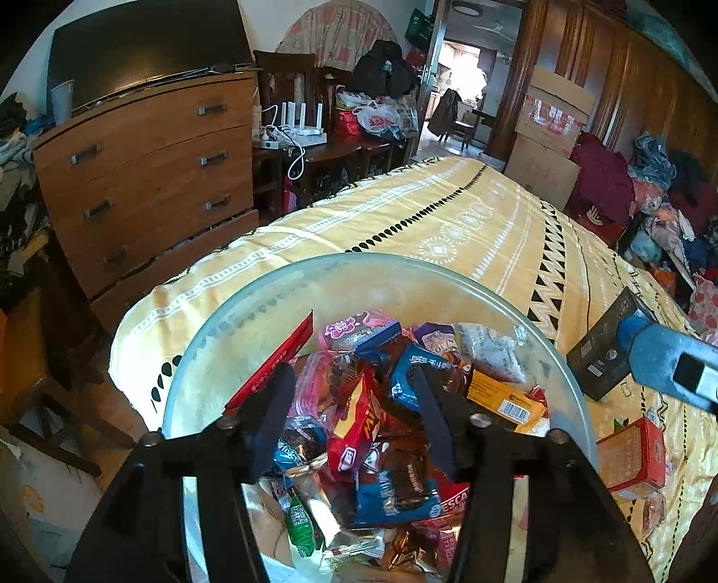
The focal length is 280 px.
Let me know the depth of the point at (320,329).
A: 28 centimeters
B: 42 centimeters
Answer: A
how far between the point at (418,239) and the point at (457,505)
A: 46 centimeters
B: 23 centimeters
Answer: A
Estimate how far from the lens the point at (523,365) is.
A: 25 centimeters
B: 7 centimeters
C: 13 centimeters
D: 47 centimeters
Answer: A
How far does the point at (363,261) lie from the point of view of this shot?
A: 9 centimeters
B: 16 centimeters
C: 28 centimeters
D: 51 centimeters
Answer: C
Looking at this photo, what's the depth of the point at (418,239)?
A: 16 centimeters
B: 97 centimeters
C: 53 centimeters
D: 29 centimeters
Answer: C
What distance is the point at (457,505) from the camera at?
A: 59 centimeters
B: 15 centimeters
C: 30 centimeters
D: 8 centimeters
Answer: B
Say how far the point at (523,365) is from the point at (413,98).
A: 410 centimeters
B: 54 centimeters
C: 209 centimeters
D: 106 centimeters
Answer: C
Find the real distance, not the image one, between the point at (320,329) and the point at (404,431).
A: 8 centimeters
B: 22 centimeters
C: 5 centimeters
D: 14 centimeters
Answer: D
